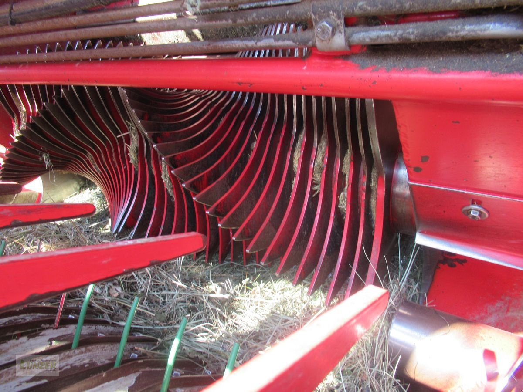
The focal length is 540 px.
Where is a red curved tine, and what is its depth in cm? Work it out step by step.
Location: (350, 207)
Endpoints: (328, 302), (355, 102)
Apparent size = sqrt((355 - 328)**2 + (302 - 102)**2) = 202 px
True size ~ 43.0 cm
Depth = focal length * true size / apparent size = 540 * 43.0 / 202 = 115.0 cm
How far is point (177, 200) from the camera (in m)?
1.448
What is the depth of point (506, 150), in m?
0.813
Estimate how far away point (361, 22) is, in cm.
76.1
